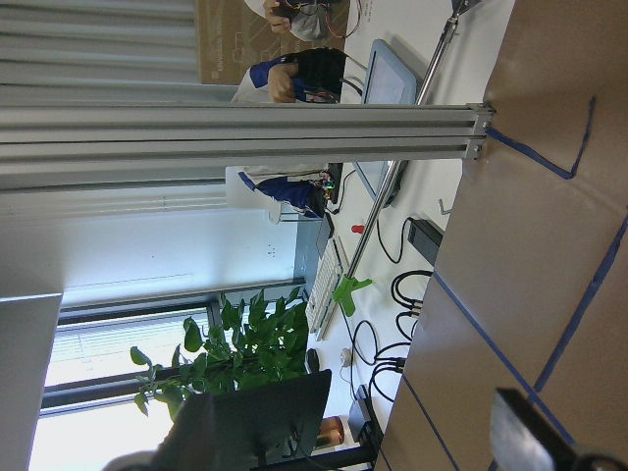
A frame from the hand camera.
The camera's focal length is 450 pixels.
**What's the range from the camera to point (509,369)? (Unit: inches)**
Point (509,369) sits about 22.3 in away.

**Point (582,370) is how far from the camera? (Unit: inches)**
I'd say 18.2 in.

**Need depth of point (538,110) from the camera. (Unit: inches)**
Approximately 19.2 in.

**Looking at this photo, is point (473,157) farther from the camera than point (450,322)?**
no

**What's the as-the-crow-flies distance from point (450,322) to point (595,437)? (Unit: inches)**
Around 9.9 in.

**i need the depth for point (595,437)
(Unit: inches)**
It's about 17.9 in away.

